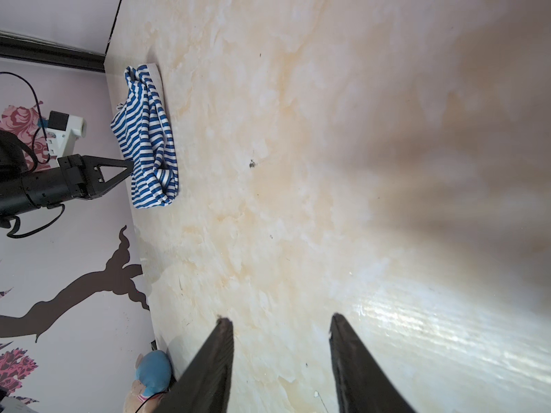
The spot at pixel <194, 118> sits 26 centimeters from the camera.
The real-world distance between the spot at pixel <368, 165> and the spot at pixel <506, 254> is approximately 7 centimeters.
From the viewpoint of this photo, the spot at pixel <506, 254> is 9 centimeters away.
The distance from the camera to the spot at pixel <349, 210> is 14 centimeters.
The spot at pixel <54, 200> and the spot at pixel <349, 210> sit about 50 centimeters from each other.
